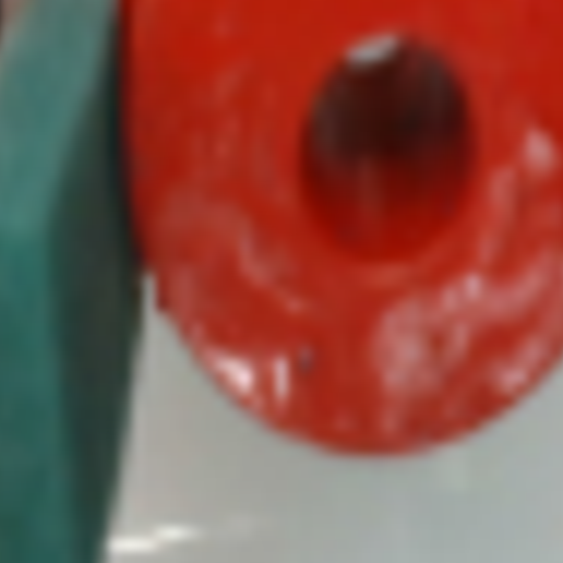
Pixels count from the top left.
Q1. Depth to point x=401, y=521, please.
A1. About 300 millimeters

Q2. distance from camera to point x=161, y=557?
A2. About 302 millimeters

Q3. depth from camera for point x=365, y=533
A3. About 301 millimeters

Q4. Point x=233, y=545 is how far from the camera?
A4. About 302 millimeters

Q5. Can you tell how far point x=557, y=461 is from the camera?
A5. About 295 millimeters

